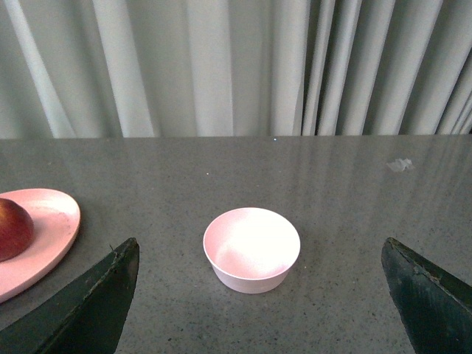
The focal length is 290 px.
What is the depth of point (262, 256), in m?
0.397
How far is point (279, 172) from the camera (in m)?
0.580
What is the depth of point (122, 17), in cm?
56.5
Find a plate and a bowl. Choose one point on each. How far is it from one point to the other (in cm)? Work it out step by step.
Plate: pixel (44, 229), depth ~ 43.3 cm
Bowl: pixel (251, 250), depth ~ 40.6 cm
Offset across the image ~ 30.7 cm
Depth offset = 43.3 - 40.6 = 2.7 cm
Distance = sqrt(offset across the image**2 + depth offset**2) = sqrt(30.7**2 + 2.7**2) = 30.8 cm
